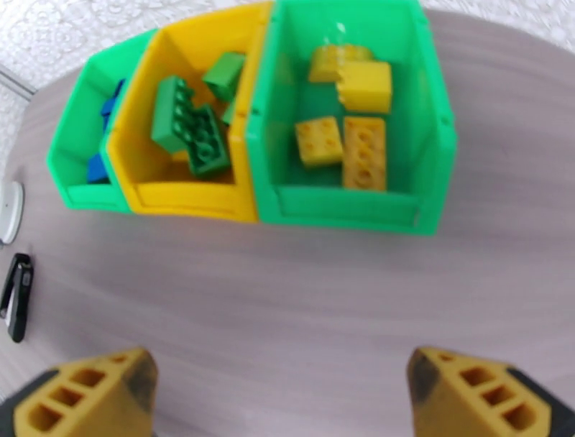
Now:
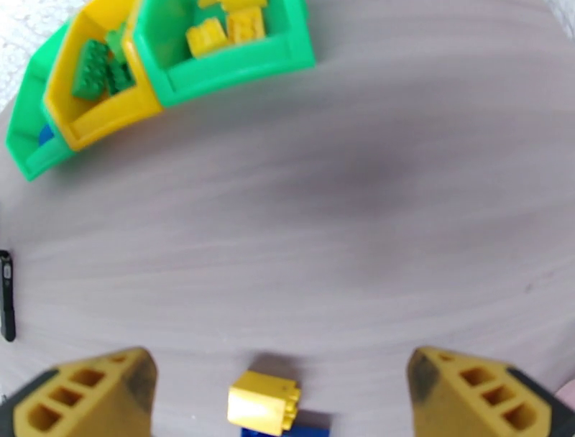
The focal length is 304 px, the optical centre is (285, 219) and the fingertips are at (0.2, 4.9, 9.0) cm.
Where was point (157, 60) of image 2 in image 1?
[268, 170]
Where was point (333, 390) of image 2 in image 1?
out of view
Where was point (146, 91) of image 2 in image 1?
[246, 197]
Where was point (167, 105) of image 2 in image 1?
[265, 222]
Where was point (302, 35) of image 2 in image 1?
[436, 208]
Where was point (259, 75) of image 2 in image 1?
[376, 229]
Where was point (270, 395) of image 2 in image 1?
out of view
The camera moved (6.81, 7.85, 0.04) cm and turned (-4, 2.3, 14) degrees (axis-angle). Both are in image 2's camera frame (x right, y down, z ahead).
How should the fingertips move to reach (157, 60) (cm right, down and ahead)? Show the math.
In image 1: (268, 170)
Lens distortion: too large to triangulate
Depth by eye: about 18.2 cm
Right of the camera: about -9.4 cm
Down from the camera: about -11.8 cm
Offset = (right, down, depth) - fingertips = (-9.4, -11.8, 18.2) - (0.2, 4.9, 9.0) = (-9.6, -16.7, 9.2) cm
Would closing now pinch that exact spot? no
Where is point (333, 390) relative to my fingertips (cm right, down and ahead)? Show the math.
In image 1: out of view, so can't triangulate
Depth by eye: about 18.5 cm
Right of the camera: about 3.4 cm
Down from the camera: about 12.0 cm
Offset = (right, down, depth) - fingertips = (3.4, 12.0, 18.5) - (0.2, 4.9, 9.0) = (3.2, 7.1, 9.5) cm
Would closing now pinch that exact spot? no
